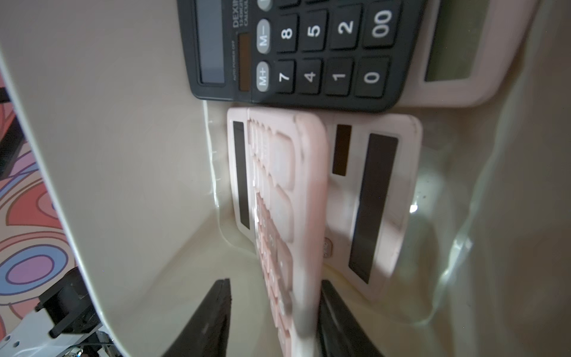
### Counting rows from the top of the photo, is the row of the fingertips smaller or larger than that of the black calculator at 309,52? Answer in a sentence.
The row number is larger for the fingertips.

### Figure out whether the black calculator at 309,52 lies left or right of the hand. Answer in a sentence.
In this image, the black calculator at 309,52 sits on the gripper's right.

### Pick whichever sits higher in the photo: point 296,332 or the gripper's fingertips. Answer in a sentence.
In the photo, the gripper's fingertips appear higher than point 296,332.

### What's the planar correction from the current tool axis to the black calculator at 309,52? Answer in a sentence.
The alignment correction needed for the black calculator at 309,52 in gripper coordinates is 1.8 cm right and 9.7 cm up.

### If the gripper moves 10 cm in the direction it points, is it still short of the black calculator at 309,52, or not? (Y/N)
N

